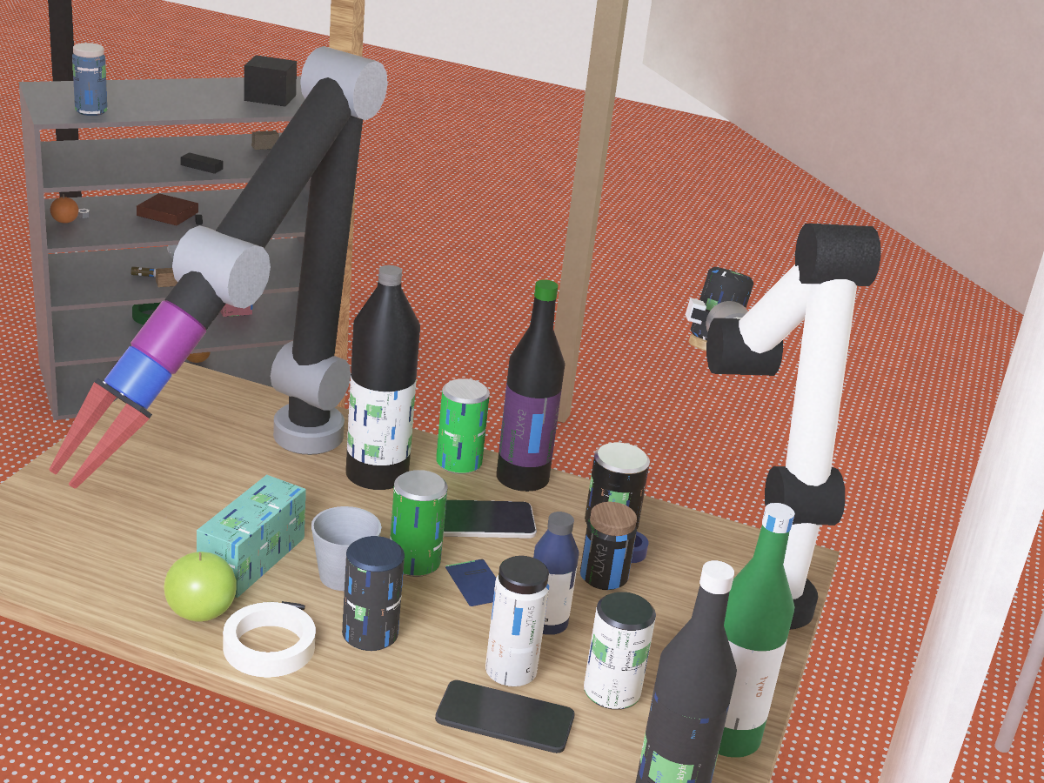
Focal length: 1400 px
nearer the camera, the phone near (505, 716) or the bottle near (532, 398) = the phone
camera range to the spot at (461, 400) = 1.92 m
greater camera distance (the spot at (431, 422), the spot at (278, 183)) = the spot at (431, 422)
the spot at (975, 325) distance from viewpoint = 4.43 m
